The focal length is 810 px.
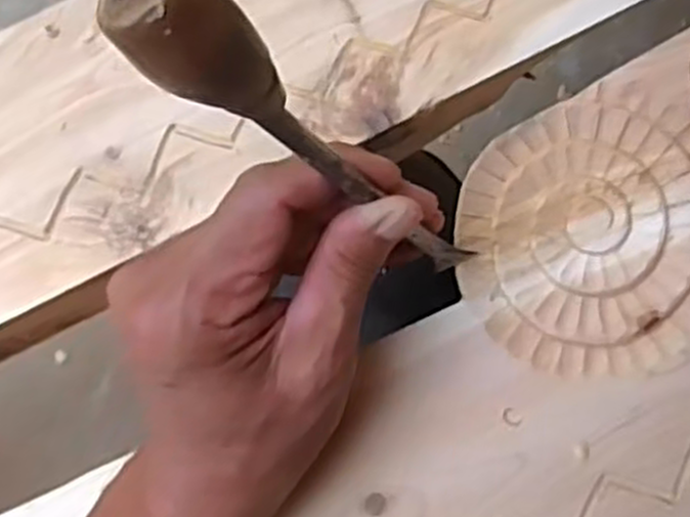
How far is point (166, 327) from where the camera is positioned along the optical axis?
271 millimetres

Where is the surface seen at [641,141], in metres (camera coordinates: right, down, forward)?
(0.130, -0.050, 0.336)

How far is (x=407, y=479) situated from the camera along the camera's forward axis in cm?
35.2

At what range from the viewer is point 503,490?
1.122ft

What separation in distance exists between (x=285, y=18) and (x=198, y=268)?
16.0 cm

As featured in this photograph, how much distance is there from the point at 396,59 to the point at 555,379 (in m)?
0.157

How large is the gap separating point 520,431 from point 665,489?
63mm

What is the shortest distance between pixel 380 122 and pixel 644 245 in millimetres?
129

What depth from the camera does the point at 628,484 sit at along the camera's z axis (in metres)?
0.329

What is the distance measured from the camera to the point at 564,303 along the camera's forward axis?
341mm

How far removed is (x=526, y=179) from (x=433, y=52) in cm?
7.3

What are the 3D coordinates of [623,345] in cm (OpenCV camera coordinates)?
(11.8, 3.8, 33.4)

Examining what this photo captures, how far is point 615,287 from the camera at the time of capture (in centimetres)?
33.1

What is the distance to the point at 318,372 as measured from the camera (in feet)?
0.940

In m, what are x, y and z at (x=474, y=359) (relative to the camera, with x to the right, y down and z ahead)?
(0.056, 0.042, 0.348)

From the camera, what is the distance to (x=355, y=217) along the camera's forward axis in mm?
284

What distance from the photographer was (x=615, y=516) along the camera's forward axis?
33.0 centimetres
